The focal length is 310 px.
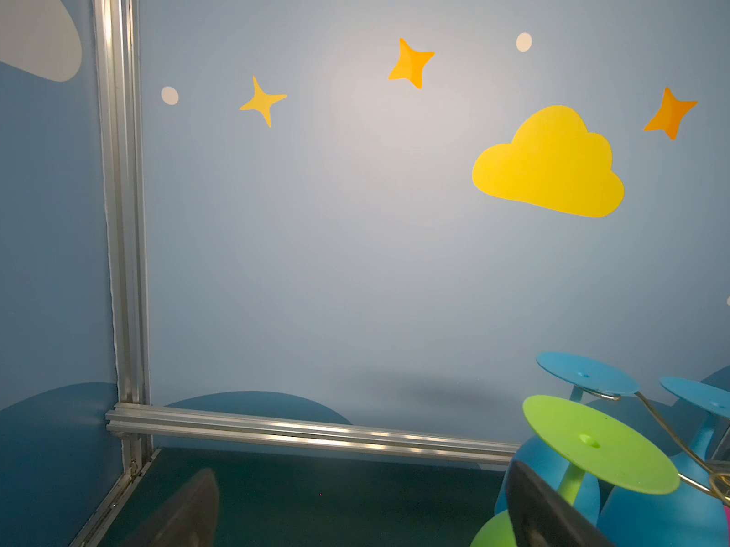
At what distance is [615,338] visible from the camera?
22.18 inches

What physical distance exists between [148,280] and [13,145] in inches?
7.31

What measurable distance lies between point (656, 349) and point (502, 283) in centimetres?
34.8

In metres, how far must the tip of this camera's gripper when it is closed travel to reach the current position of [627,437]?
0.183

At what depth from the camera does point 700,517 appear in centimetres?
22.9

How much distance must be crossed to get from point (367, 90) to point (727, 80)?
1.703ft

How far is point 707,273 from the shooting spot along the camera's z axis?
21.81 inches

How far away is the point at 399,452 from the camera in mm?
513

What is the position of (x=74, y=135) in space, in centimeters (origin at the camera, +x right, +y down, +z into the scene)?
(-34.6, -15.2, 37.6)

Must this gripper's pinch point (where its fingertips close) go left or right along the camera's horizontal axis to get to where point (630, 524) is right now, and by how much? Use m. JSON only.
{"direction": "right", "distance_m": 0.241}

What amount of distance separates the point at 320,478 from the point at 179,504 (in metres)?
0.509

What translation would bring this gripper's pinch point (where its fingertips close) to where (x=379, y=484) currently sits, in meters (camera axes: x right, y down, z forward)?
(0.028, 0.285, 0.417)

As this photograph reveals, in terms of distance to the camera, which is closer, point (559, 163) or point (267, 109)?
point (267, 109)

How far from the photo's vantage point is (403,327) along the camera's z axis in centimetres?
50.9

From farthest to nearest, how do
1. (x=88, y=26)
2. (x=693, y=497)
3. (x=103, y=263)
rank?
1. (x=103, y=263)
2. (x=88, y=26)
3. (x=693, y=497)

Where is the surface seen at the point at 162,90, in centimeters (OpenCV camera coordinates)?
(-25.3, -21.0, 40.0)

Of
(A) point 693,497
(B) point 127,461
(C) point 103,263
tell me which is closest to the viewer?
(A) point 693,497

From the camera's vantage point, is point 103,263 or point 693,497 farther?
point 103,263

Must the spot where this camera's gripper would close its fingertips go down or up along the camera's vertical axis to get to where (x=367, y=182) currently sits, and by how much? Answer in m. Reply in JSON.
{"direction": "up", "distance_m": 0.178}

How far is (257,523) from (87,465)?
0.829 ft

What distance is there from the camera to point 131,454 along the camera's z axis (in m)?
0.471

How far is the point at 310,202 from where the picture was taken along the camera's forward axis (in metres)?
0.449

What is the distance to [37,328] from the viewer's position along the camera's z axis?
1.133ft

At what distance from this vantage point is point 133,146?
40.7 cm

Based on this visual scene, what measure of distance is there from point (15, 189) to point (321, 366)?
41.2 cm

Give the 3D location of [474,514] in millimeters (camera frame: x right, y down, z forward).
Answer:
(184, 380, 488)

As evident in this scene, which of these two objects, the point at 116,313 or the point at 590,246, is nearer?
the point at 116,313
